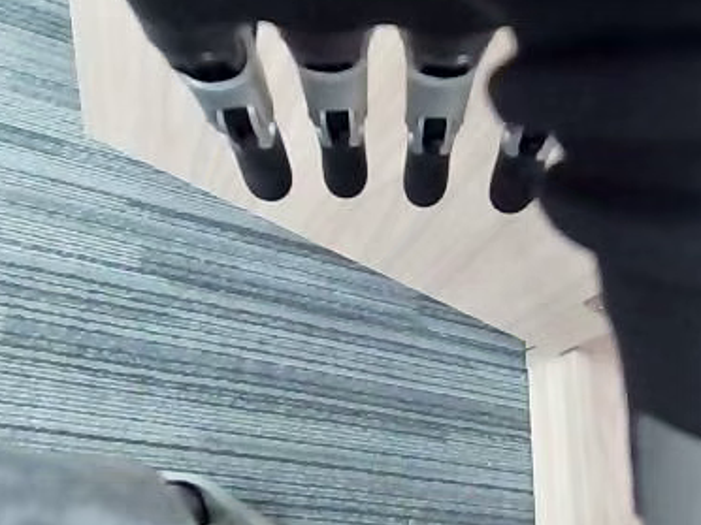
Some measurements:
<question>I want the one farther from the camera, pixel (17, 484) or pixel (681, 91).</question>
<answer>pixel (17, 484)</answer>
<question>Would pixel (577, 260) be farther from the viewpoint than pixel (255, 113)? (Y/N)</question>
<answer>Y</answer>
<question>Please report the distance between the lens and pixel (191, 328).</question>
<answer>44.0 centimeters</answer>
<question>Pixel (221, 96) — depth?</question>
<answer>10.8 centimeters</answer>
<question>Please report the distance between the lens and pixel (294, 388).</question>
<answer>44.7 centimeters</answer>
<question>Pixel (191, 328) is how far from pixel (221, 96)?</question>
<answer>35.5 centimeters</answer>
